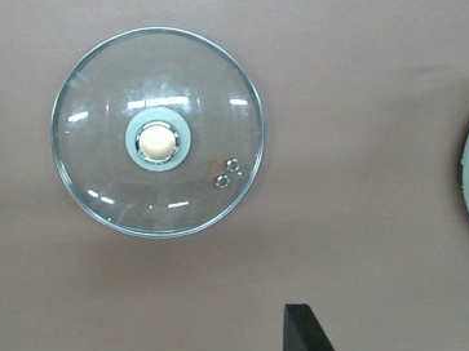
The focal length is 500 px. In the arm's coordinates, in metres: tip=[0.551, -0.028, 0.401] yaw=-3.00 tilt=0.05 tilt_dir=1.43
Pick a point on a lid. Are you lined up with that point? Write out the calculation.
Lid: pixel (158, 128)
Spot straight below the gripper: (164, 141)
Gap right in the image ~ -0.005 m
Gap up in the image ~ 0.012 m
Image right, in the arm's axes = (cos(yaw), sin(yaw)) = (cos(-3.00), sin(-3.00)) = (-0.990, -0.141)
Image up, in the arm's axes = (-sin(yaw), cos(yaw)) = (0.141, -0.990)
Move = gap right * image right + gap up * image up = -0.005 * (-0.990, -0.141) + 0.012 * (0.141, -0.990) = (0.007, -0.011) m
Target = tip + move = (0.551, -0.028) + (0.007, -0.011) = (0.558, -0.039) m
Distance to move = sqrt(0.007**2 + (-0.011)**2) = 0.013 m
Lined up (within 0.02 m)? 0.013 < 0.02, so yes
